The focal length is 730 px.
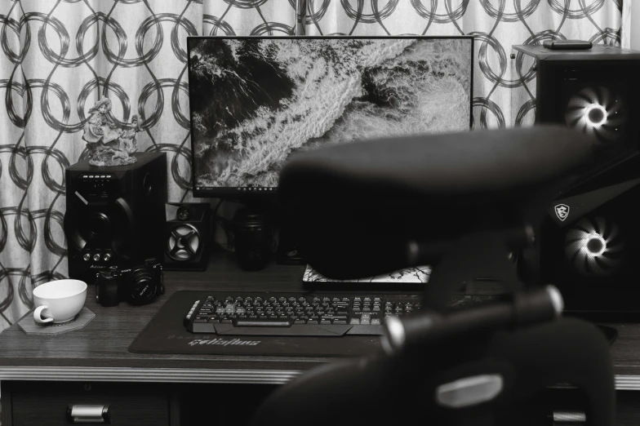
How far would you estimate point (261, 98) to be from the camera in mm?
1628

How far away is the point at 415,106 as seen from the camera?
63.6 inches

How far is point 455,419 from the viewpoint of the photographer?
550mm

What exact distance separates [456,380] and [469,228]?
11 centimetres

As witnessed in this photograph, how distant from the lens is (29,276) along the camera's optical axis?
191 cm

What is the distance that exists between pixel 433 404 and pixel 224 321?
31.6 inches

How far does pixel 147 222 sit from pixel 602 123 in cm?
98

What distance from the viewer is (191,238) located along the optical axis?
65.8 inches

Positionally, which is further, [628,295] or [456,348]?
[628,295]

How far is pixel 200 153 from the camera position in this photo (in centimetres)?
166

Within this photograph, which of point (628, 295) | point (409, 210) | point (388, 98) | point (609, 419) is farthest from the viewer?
point (388, 98)

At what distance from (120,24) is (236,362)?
1.00 meters

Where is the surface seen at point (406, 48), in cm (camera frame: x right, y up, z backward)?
(19, 36, -160)

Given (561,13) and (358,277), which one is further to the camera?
(561,13)

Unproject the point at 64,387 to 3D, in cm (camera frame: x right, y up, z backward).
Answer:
(-44, -30, -124)

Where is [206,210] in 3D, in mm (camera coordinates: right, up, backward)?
(-270, 7, -1720)

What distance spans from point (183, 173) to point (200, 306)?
574 mm

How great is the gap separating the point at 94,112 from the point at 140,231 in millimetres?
289

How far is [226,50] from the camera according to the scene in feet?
5.29

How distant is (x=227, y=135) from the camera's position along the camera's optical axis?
5.41ft

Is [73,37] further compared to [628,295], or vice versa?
[73,37]

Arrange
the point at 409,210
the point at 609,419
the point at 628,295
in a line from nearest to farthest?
1. the point at 409,210
2. the point at 609,419
3. the point at 628,295

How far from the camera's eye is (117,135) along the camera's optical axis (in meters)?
1.61
